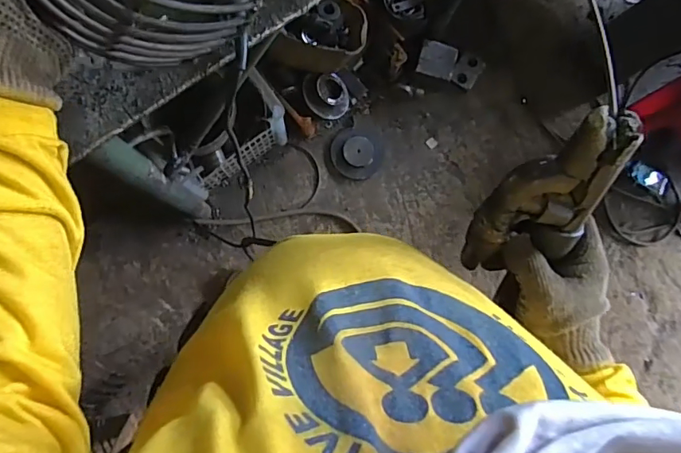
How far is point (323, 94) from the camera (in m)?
1.274
